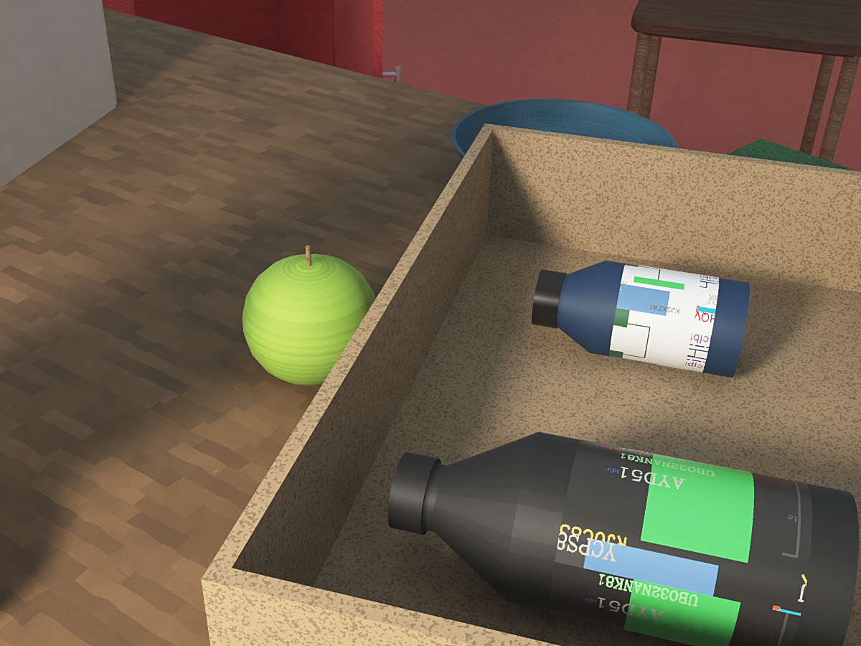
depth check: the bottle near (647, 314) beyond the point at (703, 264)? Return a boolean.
False
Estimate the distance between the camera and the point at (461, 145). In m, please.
0.704 m
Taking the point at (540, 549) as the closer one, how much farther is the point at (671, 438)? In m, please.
0.126 m
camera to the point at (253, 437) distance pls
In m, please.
0.471 m
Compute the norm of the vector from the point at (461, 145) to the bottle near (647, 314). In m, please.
0.256 m
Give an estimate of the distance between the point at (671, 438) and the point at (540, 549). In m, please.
0.149 m
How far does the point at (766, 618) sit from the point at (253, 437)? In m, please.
0.243 m
